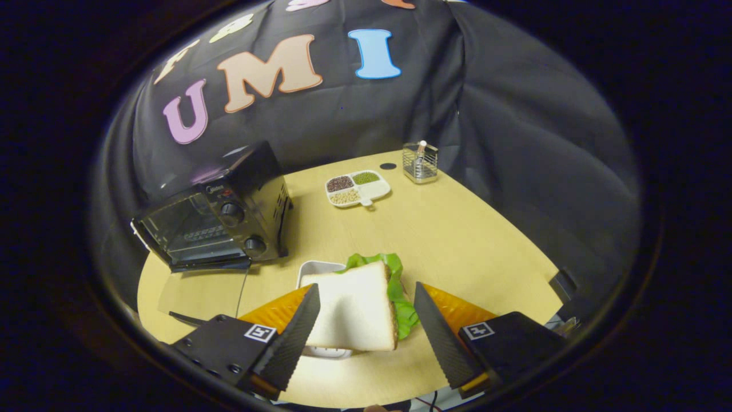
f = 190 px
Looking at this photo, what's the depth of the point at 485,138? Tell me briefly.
Depth: 617 millimeters.
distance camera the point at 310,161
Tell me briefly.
I'd estimate 674 millimeters.
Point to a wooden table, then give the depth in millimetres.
457,240, 310 millimeters
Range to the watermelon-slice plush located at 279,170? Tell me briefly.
The camera can't see the watermelon-slice plush from here.
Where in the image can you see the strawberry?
I can't spot any strawberry.
